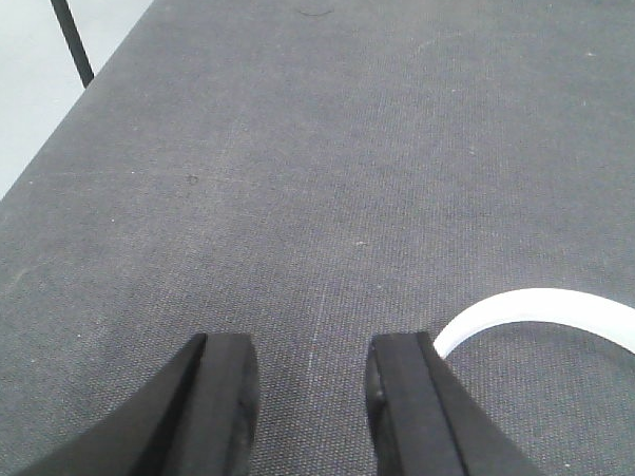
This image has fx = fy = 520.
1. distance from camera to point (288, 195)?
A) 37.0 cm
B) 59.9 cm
A) 37.0 cm
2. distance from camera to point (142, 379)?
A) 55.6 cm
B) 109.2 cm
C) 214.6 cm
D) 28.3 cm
D) 28.3 cm
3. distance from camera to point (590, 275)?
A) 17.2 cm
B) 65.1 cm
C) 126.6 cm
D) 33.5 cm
D) 33.5 cm
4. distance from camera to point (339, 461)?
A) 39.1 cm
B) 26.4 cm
B) 26.4 cm
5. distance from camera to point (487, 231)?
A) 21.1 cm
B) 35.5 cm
B) 35.5 cm
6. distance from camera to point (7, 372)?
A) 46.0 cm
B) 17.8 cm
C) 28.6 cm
C) 28.6 cm
